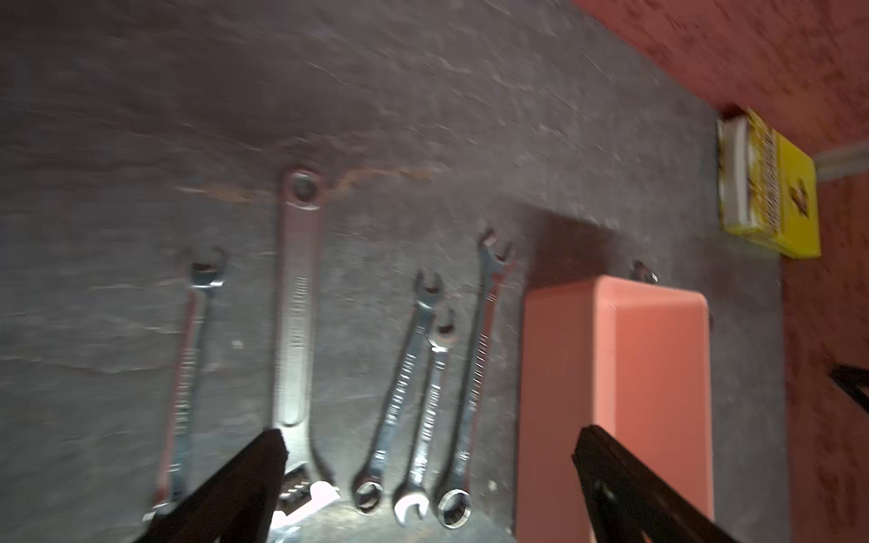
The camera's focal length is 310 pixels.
Aligning the claw with the open-end wrench at (408,496) in the end effector's frame takes 17 mm to the left and 159 mm down.
Only counting the approach direction, the long silver wrench at (309,492) is forward of the fingertip plane by 50 mm.
Looking through the wrist camera, the vertical separation between the gripper's forward line and the long silver wrench at (309,492) is 118 mm down.
